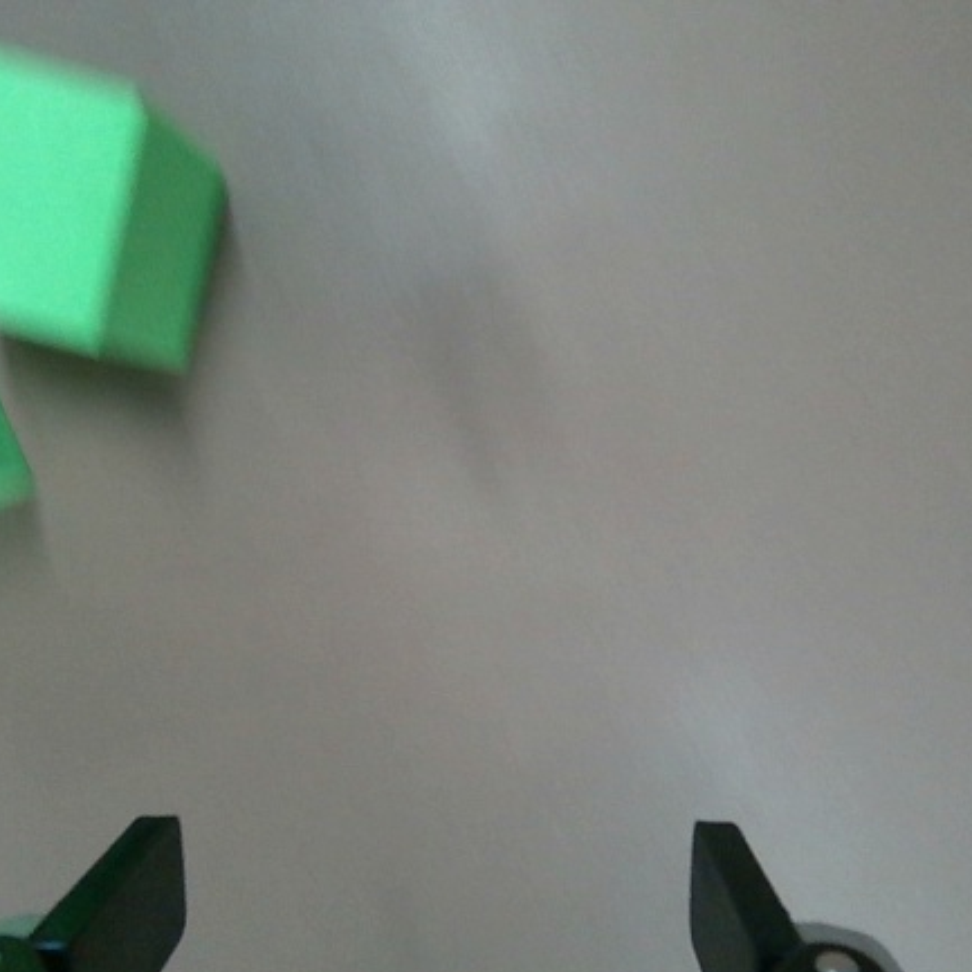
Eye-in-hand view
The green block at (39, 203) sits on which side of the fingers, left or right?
left
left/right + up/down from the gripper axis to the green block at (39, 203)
left by 9.9 centimetres; up by 14.1 centimetres
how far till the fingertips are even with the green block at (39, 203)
~5.7 centimetres
